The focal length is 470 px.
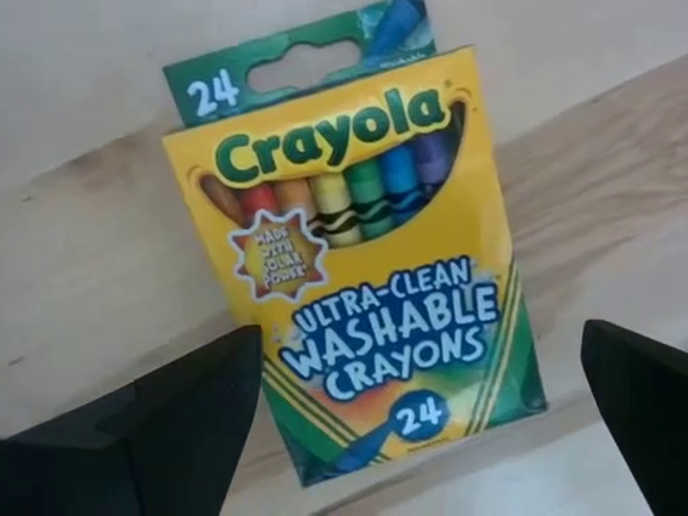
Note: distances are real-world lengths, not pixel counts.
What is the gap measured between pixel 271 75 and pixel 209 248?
5.3 cm

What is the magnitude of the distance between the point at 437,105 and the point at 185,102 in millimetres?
70

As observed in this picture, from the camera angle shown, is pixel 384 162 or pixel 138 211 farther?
pixel 138 211

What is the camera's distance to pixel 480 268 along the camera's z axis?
111 mm

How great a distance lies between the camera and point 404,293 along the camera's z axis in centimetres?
11.1

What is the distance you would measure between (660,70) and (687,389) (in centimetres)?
11.0

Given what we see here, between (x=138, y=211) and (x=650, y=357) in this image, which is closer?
(x=650, y=357)

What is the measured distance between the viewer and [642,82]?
0.443ft

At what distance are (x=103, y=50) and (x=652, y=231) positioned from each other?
0.173m

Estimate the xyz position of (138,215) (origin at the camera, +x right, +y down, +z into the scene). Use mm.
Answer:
(-58, -12, 136)

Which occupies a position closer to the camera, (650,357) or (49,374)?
(650,357)

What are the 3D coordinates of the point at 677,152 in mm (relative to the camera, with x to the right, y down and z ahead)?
(108, -34, 141)

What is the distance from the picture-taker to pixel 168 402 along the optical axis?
0.229 ft

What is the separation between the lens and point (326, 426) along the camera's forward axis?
120 mm

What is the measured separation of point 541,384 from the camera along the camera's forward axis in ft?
0.403

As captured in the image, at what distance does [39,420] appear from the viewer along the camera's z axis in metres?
0.149

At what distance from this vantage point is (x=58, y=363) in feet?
0.475
